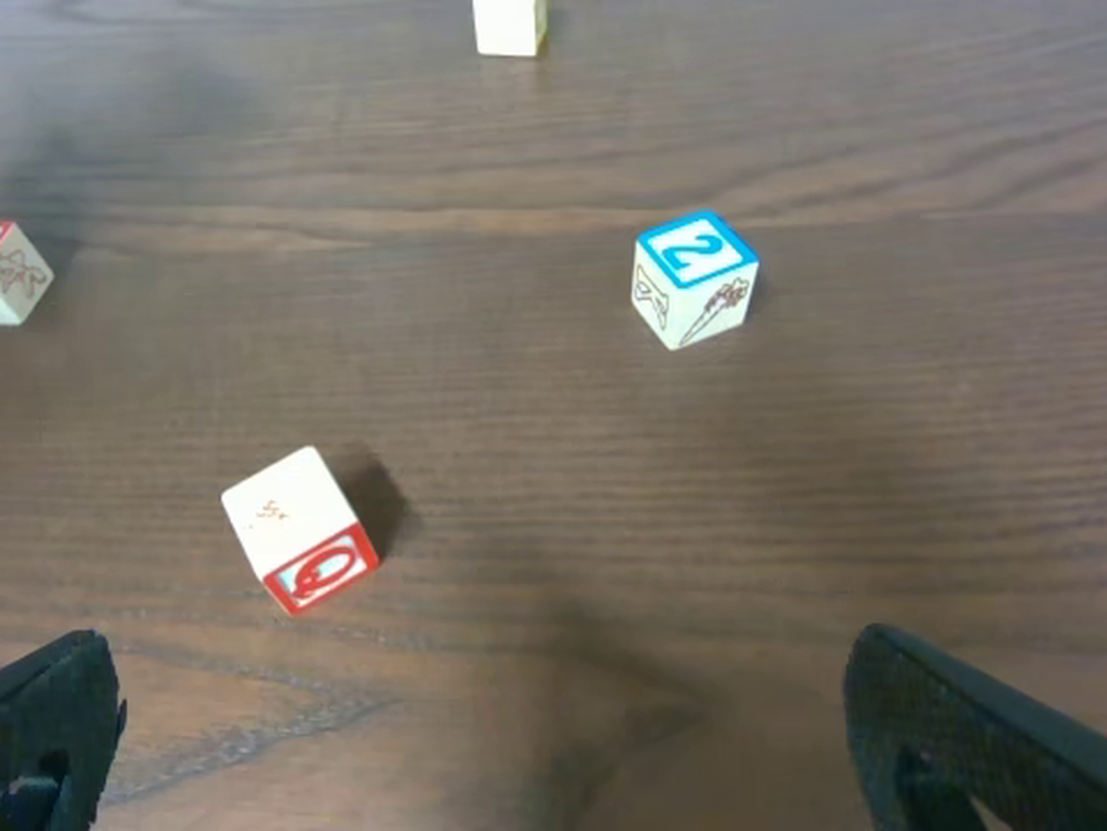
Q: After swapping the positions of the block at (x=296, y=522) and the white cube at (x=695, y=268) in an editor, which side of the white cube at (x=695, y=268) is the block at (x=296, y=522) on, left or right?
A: right
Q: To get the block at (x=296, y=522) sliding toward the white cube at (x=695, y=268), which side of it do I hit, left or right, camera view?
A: left
